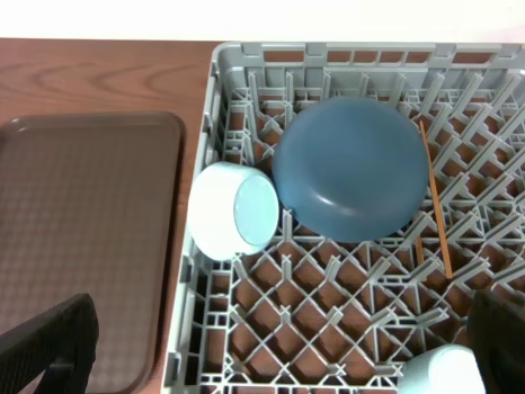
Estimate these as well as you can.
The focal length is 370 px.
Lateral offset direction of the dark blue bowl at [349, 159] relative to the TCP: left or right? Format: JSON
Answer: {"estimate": "right"}
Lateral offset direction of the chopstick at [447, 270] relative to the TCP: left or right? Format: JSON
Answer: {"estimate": "right"}
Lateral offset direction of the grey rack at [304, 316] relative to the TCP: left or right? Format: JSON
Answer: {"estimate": "right"}
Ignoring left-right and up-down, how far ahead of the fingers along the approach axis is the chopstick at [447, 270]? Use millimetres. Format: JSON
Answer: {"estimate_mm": 298}
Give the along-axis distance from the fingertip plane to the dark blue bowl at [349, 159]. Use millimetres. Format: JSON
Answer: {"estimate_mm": 335}
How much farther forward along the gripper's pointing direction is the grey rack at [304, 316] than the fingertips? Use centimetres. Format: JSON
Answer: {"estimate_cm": 27.1}
